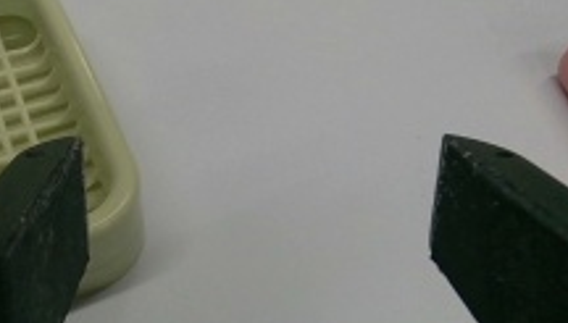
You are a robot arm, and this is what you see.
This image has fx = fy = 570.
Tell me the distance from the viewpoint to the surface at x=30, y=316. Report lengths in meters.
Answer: ~0.071 m.
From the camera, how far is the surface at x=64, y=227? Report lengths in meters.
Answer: ~0.084 m.
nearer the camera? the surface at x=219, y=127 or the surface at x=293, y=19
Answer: The surface at x=219, y=127.
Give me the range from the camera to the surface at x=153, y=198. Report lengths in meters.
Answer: ~0.197 m.
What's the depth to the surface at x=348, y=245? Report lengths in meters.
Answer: ~0.203 m.
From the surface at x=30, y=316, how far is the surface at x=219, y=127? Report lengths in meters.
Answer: ~0.155 m.
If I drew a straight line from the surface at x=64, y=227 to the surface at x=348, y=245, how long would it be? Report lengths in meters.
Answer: ~0.133 m.
